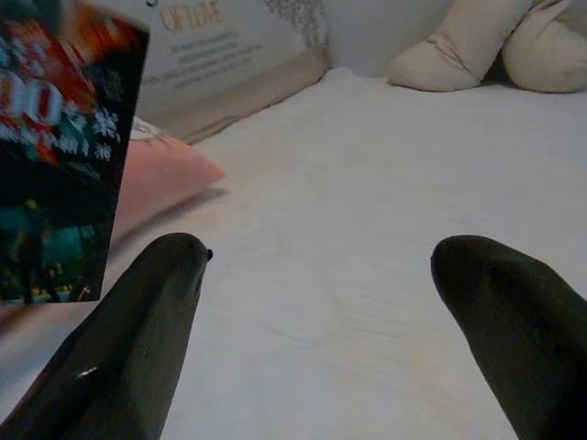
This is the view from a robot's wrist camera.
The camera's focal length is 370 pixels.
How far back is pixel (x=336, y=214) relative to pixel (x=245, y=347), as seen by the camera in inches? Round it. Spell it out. seven inches
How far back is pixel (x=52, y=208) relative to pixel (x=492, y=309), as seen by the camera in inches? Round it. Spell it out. seven inches
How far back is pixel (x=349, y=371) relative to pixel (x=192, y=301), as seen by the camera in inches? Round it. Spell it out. seven inches
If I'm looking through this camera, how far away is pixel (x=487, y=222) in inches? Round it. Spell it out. seventeen inches
